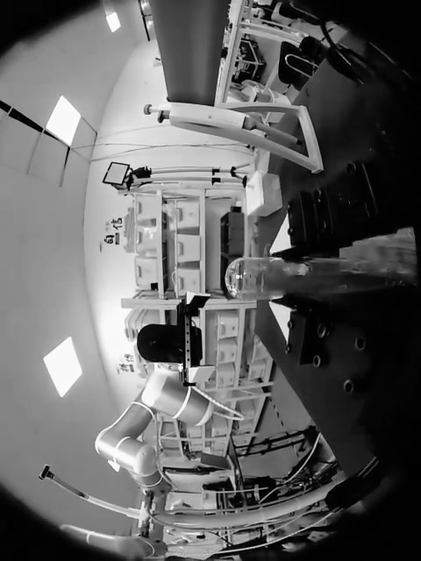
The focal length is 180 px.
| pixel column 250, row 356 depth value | 210 cm. |
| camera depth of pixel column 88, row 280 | 231 cm. |
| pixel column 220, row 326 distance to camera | 191 cm. |
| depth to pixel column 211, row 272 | 235 cm. |
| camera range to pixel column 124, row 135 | 200 cm. |
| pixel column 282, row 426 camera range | 154 cm. |
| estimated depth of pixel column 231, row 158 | 211 cm. |
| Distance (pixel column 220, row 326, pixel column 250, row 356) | 64 cm. |
